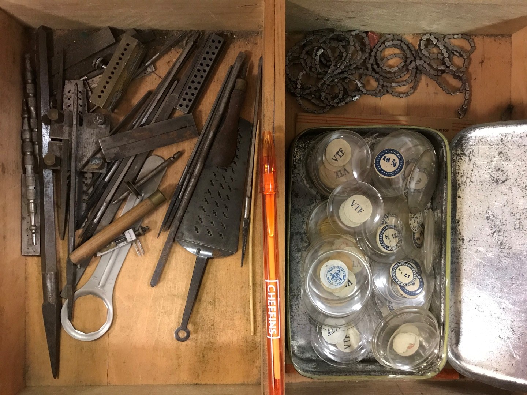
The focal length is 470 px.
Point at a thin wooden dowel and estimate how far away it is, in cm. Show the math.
Position in the image: (250, 229)
Edge pixels: (252, 334), (258, 120)
Size in the image = √((258 − 252)² + (334 − 120)²) = 214 px
Real size ≈ 13.2 cm
Depth = focal length × real size ÷ size in the image = 470 × 13.2 ÷ 214 = 29.0 cm
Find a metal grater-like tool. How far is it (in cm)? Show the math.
Position in the image: (214, 217)
Edge pixels: (178, 339), (244, 119)
Size in the image = √((244 − 178)² + (339 − 119)²) = 230 px
Real size ≈ 14.3 cm
Depth = focal length × real size ÷ size in the image = 470 × 14.3 ÷ 230 = 29.2 cm
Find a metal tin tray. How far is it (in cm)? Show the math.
Position in the image: (299, 238)
Edge pixels: (349, 377), (366, 126)
Size in the image = √((366 − 349)² + (377 − 126)²) = 252 px
Real size ≈ 15.3 cm
Depth = focal length × real size ÷ size in the image = 470 × 15.3 ÷ 252 = 28.5 cm
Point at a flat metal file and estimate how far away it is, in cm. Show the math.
Position in the image: (47, 210)
Edge pixels: (41, 26), (55, 376)
Size in the image = √((55 − 41)² + (376 − 26)²) = 350 px
Real size ≈ 21.6 cm
Depth = focal length × real size ÷ size in the image = 470 × 21.6 ÷ 350 = 29.0 cm
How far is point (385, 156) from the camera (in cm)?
28.2
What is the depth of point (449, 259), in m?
0.28
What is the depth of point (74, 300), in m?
0.29
